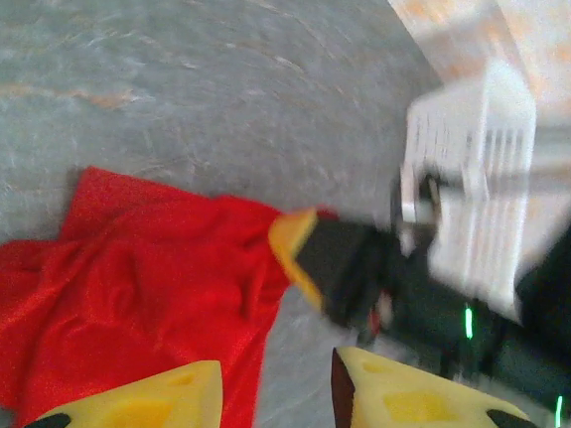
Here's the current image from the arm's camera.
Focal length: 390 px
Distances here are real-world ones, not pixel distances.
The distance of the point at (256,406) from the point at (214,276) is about 16.1cm.
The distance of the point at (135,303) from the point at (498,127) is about 61.3cm.
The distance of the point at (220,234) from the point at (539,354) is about 20.5cm.
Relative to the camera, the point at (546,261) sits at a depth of 21.1cm.
